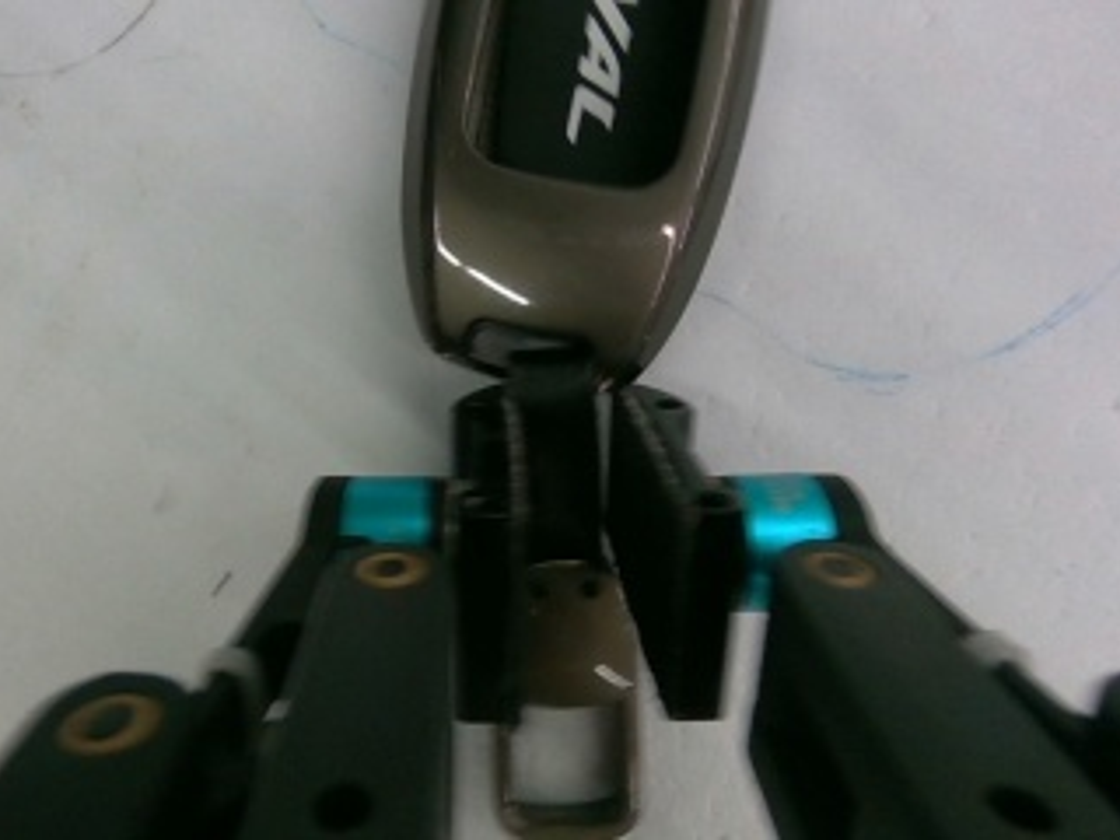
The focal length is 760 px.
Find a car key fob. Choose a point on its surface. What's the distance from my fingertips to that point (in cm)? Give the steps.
Where the fingertips would meet: at (546, 463), depth: about 11.2 cm
Car key fob: at (579, 159), depth: about 8.0 cm
Forward = object depth - fingertip depth = 8.0 - 11.2 = -3.2 cm
Right of the fingertips: about 0.1 cm
Down from the fingertips: about -3.4 cm
Straight-line distance = sqrt(forward^2 + right^2 + down^2) = sqrt((-3.2)^2 + 0.1^2 + (-3.4)^2) = 4.7 cm
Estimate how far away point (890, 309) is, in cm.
10.5
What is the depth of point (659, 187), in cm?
8.1
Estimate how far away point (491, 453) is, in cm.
8.0
